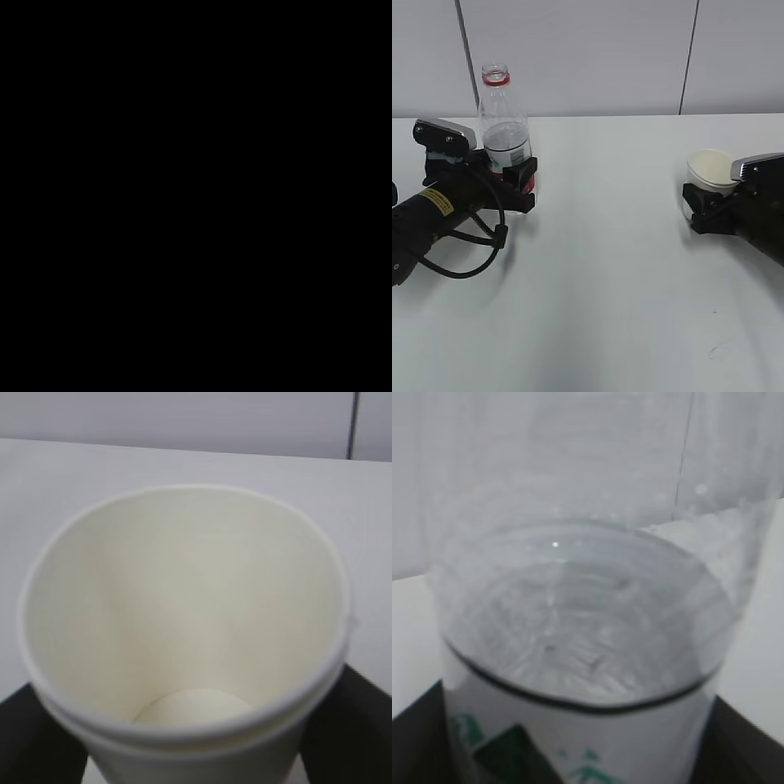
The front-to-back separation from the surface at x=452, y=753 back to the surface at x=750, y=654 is 17.6 centimetres.
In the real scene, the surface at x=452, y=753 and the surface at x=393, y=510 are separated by 26.9 centimetres, point to point.
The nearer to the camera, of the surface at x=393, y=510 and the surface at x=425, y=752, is the surface at x=425, y=752.
